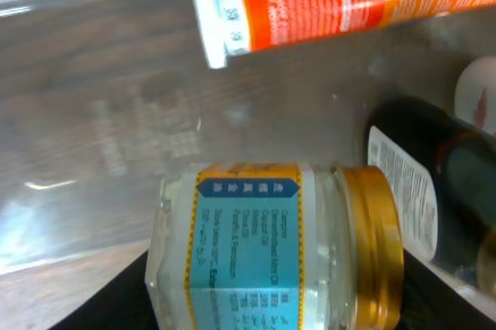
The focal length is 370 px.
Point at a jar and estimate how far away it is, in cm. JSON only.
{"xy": [276, 260], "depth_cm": 6.8}
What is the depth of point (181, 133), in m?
0.166
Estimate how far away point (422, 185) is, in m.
0.127
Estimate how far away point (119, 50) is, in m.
0.152
